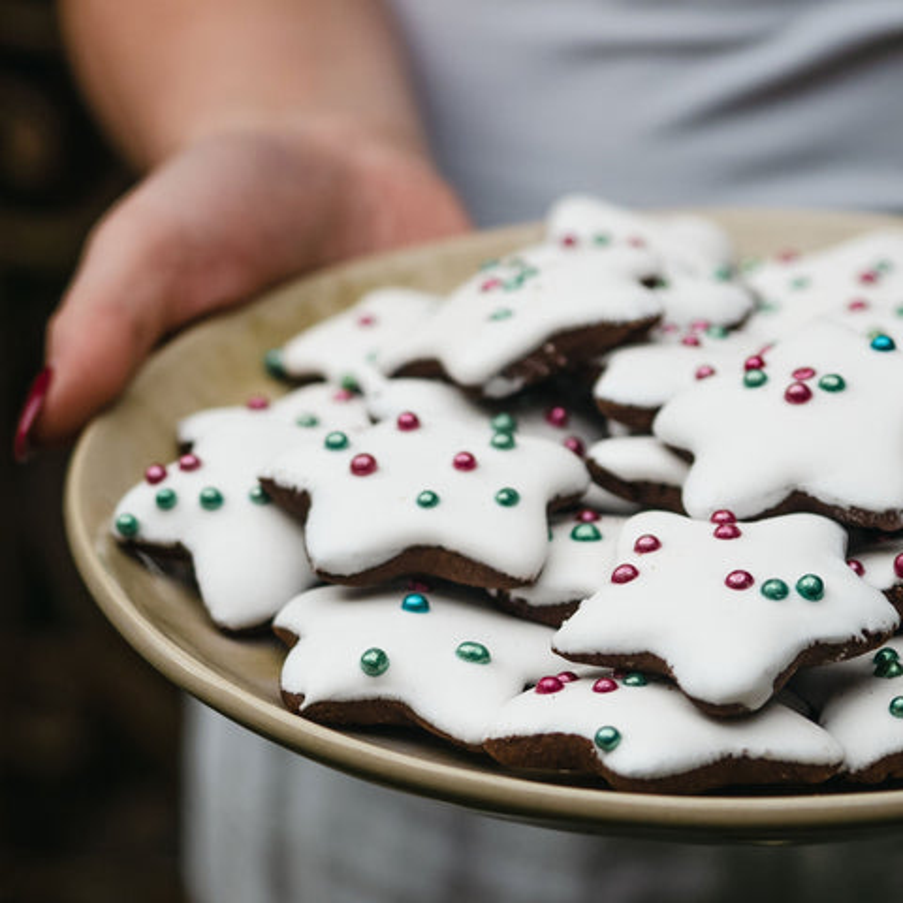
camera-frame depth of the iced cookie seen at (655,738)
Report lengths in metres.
0.377 m or so.

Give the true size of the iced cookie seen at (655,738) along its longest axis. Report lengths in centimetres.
Around 6.3 cm long.

